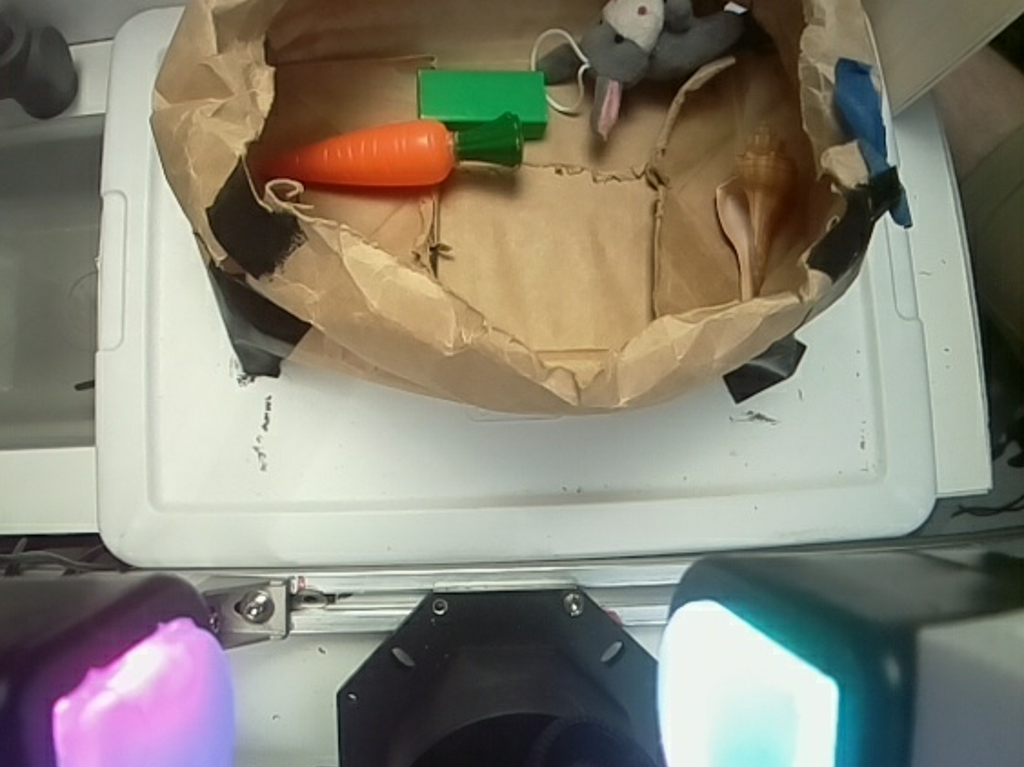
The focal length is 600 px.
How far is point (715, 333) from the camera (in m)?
0.175
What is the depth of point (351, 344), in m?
0.187
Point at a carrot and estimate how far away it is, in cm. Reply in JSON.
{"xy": [419, 151], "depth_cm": 27.2}
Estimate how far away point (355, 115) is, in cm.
30.2
